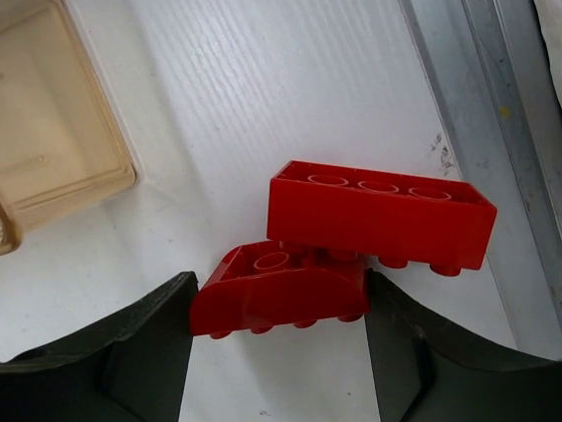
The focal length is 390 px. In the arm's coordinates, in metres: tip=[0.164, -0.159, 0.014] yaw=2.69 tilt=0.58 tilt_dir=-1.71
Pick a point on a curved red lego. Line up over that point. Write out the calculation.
Curved red lego: pixel (277, 293)
Where the gripper would land: (279, 280)
Offset right in the picture ≈ 0.006 m
Offset up in the picture ≈ 0.010 m, ignoring height (the point only appears below the landing spot because of the viewpoint)
Picture right, in the arm's axes = (cos(yaw), sin(yaw)) = (cos(2.69), sin(2.69)) = (-0.900, 0.436)
Picture up, in the arm's axes = (-sin(yaw), cos(yaw)) = (-0.436, -0.900)
Move = offset right × picture right + offset up × picture up = 0.006 × (-0.900, 0.436) + 0.010 × (-0.436, -0.900) = (-0.010, -0.006) m
Goal = tip + move = (0.164, -0.159) + (-0.010, -0.006) = (0.154, -0.165) m
Distance to move = √((-0.010)² + (-0.006)²) = 0.012 m
Lined up to begin with (within 0.02 m)? 0.012 < 0.02, so yes
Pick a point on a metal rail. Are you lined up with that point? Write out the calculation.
Metal rail: pixel (490, 143)
Where the gripper would land: (279, 280)
Offset right in the picture ≈ 0.075 m
Offset up in the picture ≈ 0.050 m
Picture right, in the arm's axes = (cos(yaw), sin(yaw)) = (cos(2.69), sin(2.69)) = (-0.900, 0.436)
Picture up, in the arm's axes = (-sin(yaw), cos(yaw)) = (-0.436, -0.900)
Move = offset right × picture right + offset up × picture up = 0.075 × (-0.900, 0.436) + 0.050 × (-0.436, -0.900) = (-0.089, -0.012) m
Goal = tip + move = (0.164, -0.159) + (-0.089, -0.012) = (0.075, -0.171) m
Distance to move = √((-0.089)² + (-0.012)²) = 0.090 m
Lined up (within 0.02 m)? 0.090 ≥ 0.02, so no
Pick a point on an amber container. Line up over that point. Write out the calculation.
Amber container: pixel (43, 143)
Where the gripper would land: (279, 280)
Offset right in the picture ≈ -0.097 m
Offset up in the picture ≈ 0.049 m
Picture right, in the arm's axes = (cos(yaw), sin(yaw)) = (cos(2.69), sin(2.69)) = (-0.900, 0.436)
Picture up, in the arm's axes = (-sin(yaw), cos(yaw)) = (-0.436, -0.900)
Move = offset right × picture right + offset up × picture up = -0.097 × (-0.900, 0.436) + 0.049 × (-0.436, -0.900) = (0.066, -0.086) m
Goal = tip + move = (0.164, -0.159) + (0.066, -0.086) = (0.230, -0.245) m
Distance to move = √(0.066² + (-0.086)²) = 0.108 m
Lined up to begin with (within 0.02 m)? 0.108 ≥ 0.02, so no
